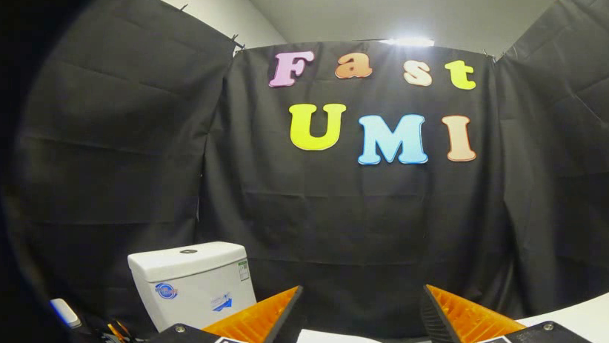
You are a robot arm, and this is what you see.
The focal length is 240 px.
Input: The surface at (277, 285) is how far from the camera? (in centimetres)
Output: 117
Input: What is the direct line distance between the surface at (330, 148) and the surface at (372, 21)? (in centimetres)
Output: 220
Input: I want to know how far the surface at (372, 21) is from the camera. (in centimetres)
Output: 221
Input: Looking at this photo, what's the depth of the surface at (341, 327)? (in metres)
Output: 1.04
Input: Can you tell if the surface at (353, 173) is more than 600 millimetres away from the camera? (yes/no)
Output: yes
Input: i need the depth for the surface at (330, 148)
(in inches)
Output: 50
